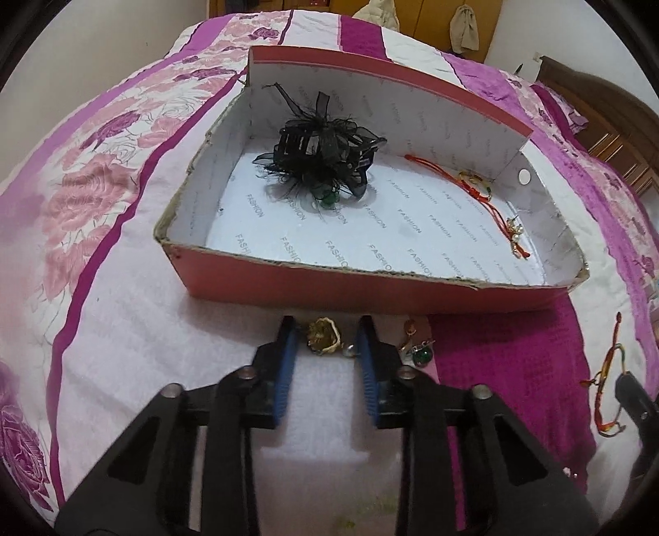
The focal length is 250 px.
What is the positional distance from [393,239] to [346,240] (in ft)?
0.10

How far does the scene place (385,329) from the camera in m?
0.12

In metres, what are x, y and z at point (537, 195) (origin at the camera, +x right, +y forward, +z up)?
(0.206, 0.175, 0.066)

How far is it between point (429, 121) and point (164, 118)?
267 millimetres

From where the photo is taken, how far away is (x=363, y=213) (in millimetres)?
163

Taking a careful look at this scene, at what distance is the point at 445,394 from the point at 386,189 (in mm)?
152

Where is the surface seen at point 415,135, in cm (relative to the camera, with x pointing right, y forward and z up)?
(8.2, 20.0, 11.6)

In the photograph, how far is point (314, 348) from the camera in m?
0.11

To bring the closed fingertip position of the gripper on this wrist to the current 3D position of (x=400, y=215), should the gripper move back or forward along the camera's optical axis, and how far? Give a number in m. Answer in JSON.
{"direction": "forward", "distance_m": 0.038}

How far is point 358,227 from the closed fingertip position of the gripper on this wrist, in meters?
0.07

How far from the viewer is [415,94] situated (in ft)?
0.54

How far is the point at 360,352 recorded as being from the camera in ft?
0.35

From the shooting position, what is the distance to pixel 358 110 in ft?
0.60

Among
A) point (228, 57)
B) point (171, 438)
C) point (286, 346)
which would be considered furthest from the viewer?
point (228, 57)

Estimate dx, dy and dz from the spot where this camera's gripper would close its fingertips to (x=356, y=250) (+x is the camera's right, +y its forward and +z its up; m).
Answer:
(0.018, 0.015, 0.042)

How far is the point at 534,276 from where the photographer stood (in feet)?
0.53

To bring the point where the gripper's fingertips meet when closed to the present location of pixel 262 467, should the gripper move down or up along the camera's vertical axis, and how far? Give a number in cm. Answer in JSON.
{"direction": "down", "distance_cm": 5.0}

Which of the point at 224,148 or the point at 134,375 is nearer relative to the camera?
the point at 134,375

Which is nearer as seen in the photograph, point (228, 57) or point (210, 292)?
point (210, 292)

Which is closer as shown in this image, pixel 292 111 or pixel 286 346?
pixel 286 346

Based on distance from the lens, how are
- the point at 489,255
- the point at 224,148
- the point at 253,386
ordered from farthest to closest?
the point at 489,255 > the point at 224,148 > the point at 253,386

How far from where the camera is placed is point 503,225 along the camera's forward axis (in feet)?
0.62

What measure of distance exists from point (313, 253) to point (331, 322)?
4.4 centimetres

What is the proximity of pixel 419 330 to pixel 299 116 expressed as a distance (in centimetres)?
15.1

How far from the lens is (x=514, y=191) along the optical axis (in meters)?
0.20

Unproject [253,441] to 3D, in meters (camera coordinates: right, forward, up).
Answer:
(-0.030, 0.084, -0.075)

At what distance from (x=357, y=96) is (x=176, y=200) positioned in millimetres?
161
